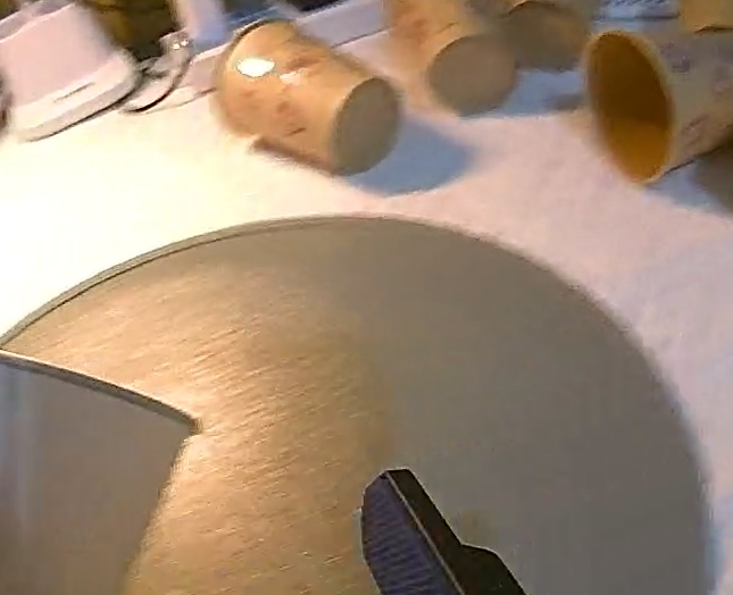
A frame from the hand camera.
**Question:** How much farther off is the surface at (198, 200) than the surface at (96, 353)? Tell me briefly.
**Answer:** Looks like 8.1 centimeters.

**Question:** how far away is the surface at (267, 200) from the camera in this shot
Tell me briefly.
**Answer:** The camera is 35.7 centimeters from the surface at (267, 200).

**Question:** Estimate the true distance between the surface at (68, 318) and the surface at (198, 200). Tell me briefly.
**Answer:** About 10.0 centimeters.

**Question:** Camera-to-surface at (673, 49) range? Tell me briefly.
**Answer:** The camera is 28.5 centimeters from the surface at (673, 49).

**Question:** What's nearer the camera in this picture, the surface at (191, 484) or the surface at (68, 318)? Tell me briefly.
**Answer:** The surface at (191, 484) is closer to the camera.

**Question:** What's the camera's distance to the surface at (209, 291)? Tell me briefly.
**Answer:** The surface at (209, 291) sits about 30.6 centimeters away.

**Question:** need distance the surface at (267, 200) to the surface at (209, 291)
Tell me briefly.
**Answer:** Straight line: 7.2 centimeters.

